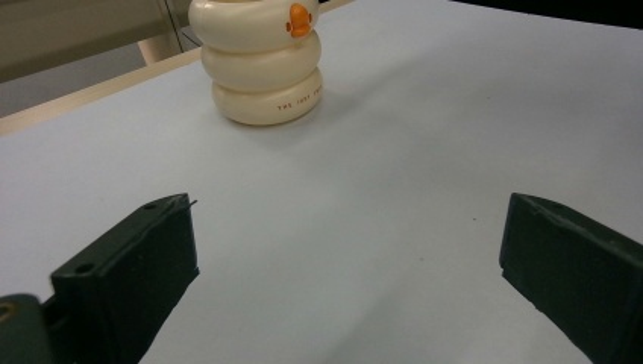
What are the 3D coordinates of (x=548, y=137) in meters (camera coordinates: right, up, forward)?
(0.183, 0.036, 0.263)

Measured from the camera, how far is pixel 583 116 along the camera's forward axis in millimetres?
280

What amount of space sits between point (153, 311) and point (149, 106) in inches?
12.17

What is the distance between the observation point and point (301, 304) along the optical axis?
17.6cm

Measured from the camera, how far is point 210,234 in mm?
212

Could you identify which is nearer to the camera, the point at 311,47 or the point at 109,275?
the point at 109,275

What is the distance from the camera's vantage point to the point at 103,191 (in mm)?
245

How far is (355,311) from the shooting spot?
17.1 centimetres

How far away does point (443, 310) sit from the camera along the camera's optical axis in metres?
0.169

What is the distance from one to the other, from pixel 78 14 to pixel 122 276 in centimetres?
166.3

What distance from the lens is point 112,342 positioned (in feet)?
0.205

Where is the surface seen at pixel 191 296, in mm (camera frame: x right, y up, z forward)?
(-72, -63, 182)

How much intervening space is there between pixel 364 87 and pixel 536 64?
190mm

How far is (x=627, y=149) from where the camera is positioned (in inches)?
9.72

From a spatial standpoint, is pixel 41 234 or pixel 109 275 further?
pixel 41 234

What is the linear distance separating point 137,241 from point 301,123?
237 mm

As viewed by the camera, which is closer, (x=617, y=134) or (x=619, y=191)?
(x=619, y=191)

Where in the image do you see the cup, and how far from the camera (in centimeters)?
(266, 69), 25.3 centimeters
